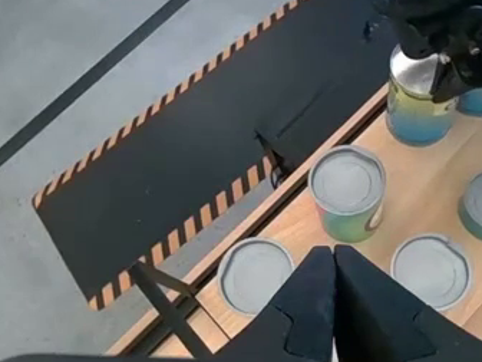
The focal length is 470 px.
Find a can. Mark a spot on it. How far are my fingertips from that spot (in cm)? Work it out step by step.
Where the fingertips would meet: pixel (328, 265), depth ≈ 11.0 cm
Can: pixel (346, 177), depth ≈ 40.0 cm
Forward = object depth - fingertip depth = 40.0 - 11.0 = 29.0 cm
Right of the fingertips ≈ 4.2 cm
Down from the fingertips ≈ -2.5 cm
Distance = sqrt(forward^2 + right^2 + down^2) = sqrt(29.0^2 + 4.2^2 + (-2.5)^2) = 29.4 cm
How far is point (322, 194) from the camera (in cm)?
39.5
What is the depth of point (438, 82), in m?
0.379
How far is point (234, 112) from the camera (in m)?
1.594
